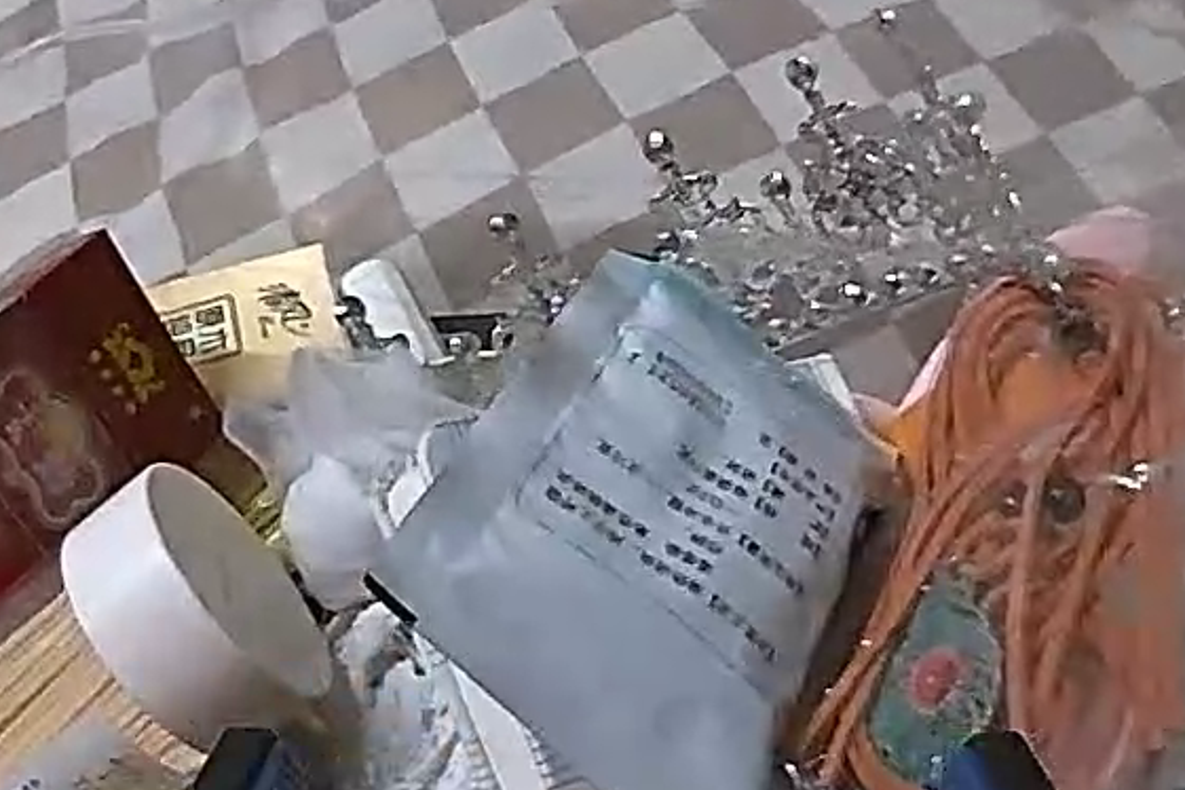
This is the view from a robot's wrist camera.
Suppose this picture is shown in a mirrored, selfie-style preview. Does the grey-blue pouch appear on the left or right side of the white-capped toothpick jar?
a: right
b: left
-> b
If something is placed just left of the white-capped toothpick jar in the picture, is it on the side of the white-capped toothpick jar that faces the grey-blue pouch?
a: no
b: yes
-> a
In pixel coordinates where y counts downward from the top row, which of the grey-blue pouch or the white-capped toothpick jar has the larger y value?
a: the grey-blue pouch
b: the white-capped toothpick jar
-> b
